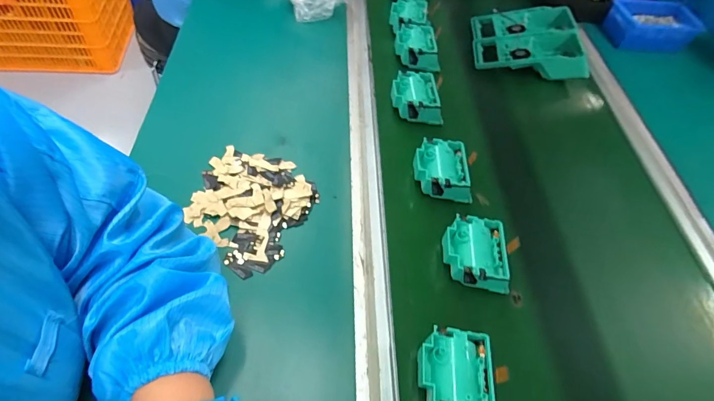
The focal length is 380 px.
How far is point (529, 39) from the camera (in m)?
0.675
